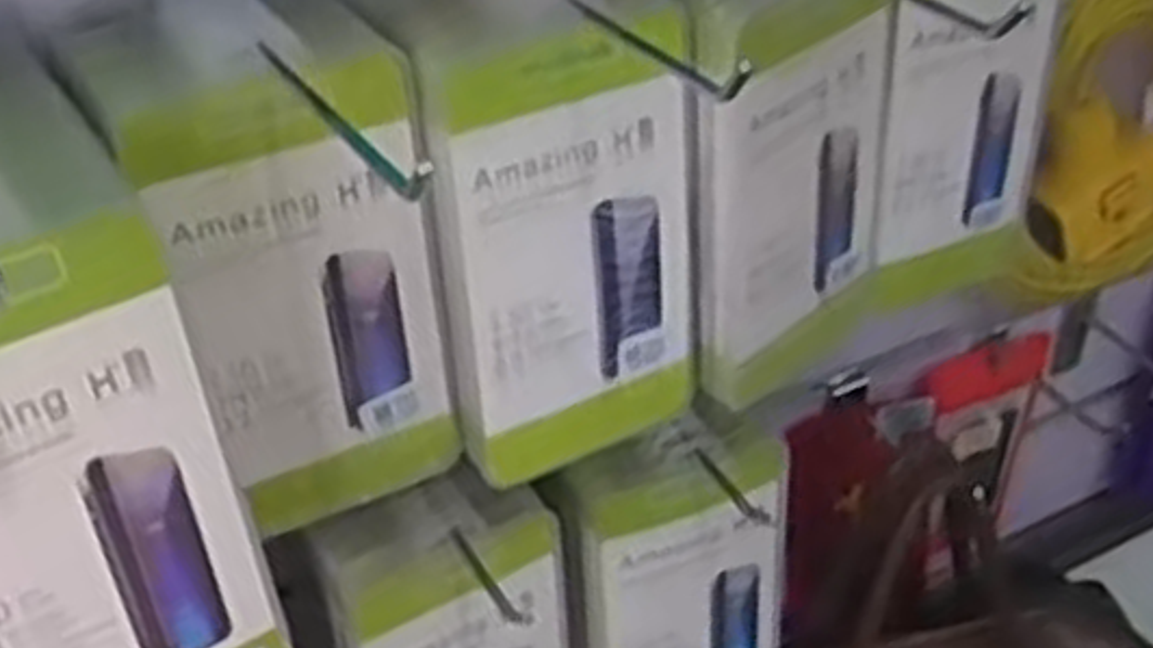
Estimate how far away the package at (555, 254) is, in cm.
52.4
